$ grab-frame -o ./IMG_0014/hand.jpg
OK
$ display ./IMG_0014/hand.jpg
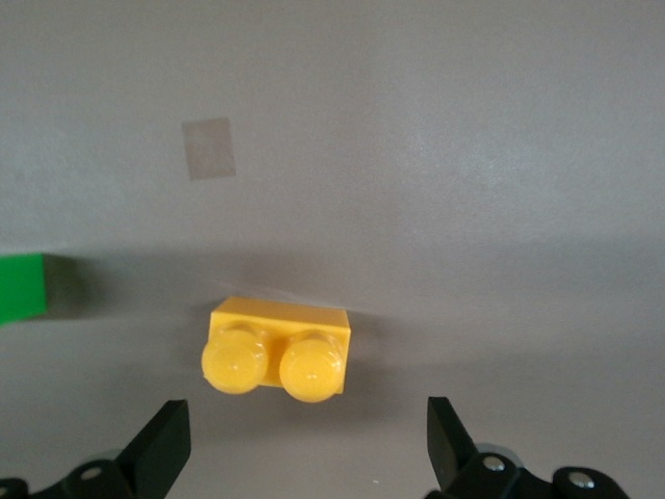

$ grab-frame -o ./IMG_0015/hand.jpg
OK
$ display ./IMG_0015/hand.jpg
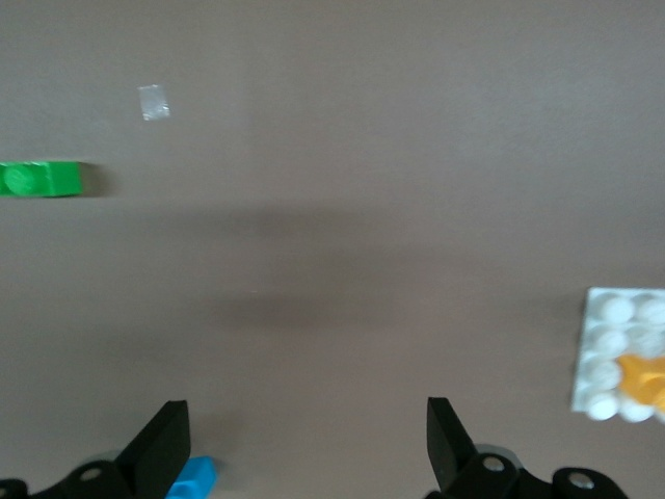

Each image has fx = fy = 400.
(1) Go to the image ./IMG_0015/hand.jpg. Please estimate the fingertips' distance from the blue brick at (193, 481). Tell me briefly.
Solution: roughly 33.7 cm
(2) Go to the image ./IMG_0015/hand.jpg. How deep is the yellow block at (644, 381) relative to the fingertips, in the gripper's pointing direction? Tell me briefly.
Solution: It's 18.8 cm.
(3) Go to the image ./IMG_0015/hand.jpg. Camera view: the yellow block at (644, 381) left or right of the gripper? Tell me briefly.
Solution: Right.
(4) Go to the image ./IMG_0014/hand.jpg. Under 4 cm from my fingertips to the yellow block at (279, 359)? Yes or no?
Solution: Yes
